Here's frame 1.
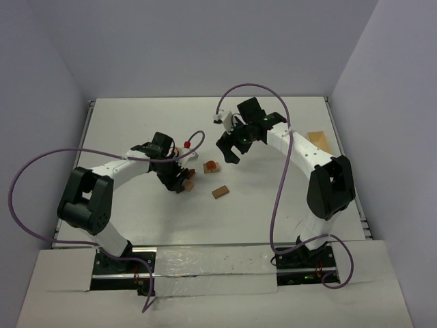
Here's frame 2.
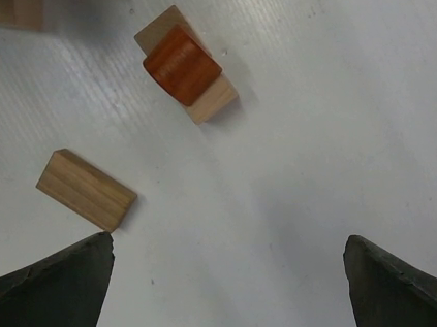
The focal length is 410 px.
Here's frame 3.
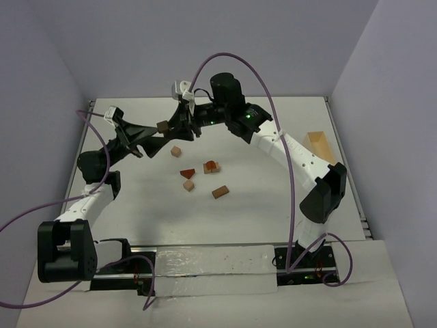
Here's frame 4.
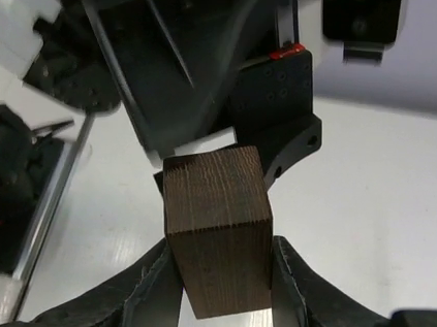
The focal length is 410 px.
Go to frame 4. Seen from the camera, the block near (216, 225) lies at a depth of 11.0 cm.
